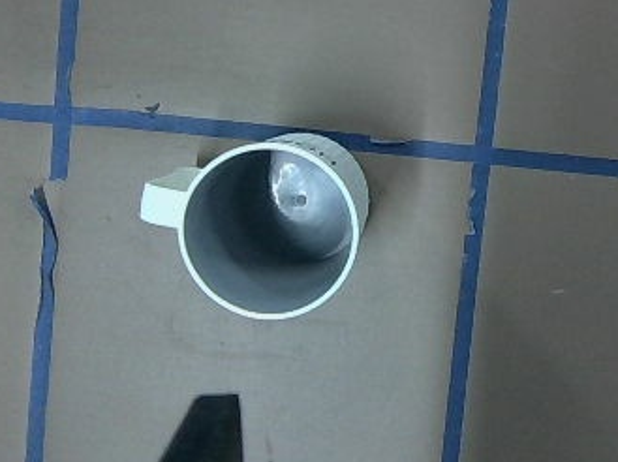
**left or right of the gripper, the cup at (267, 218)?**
left

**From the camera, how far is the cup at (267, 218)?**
about 49.7 cm

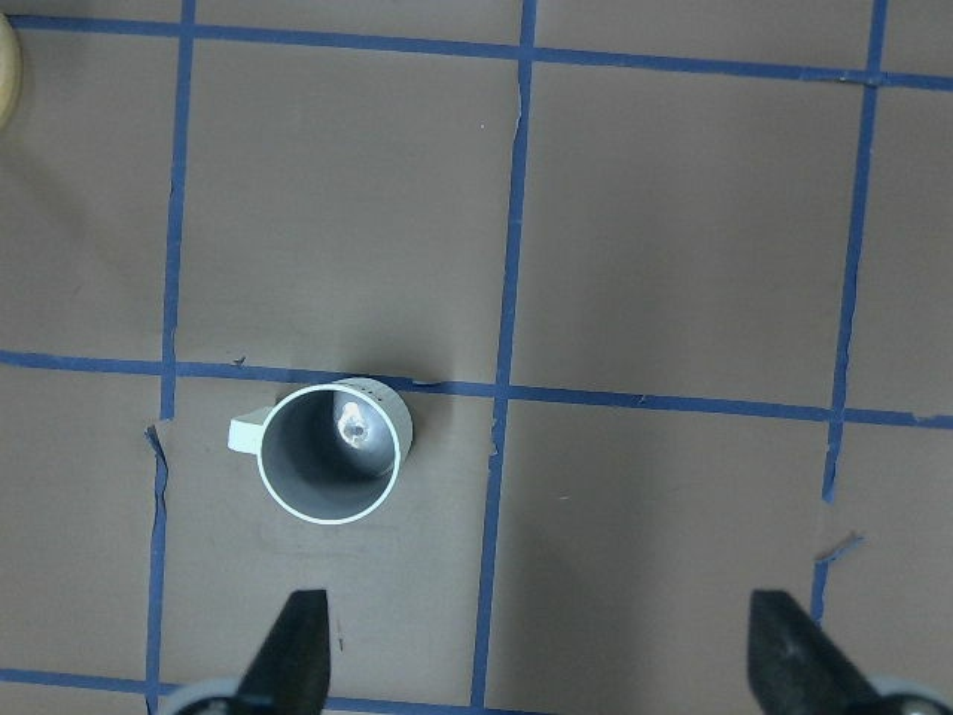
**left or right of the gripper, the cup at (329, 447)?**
left

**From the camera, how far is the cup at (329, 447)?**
about 49.8 cm

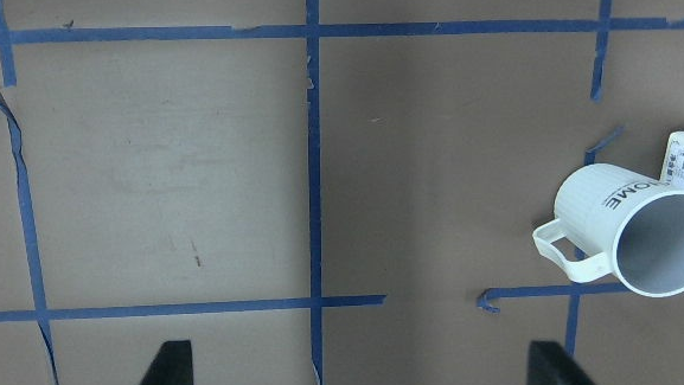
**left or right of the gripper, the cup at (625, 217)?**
right

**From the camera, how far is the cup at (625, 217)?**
about 39.0 cm

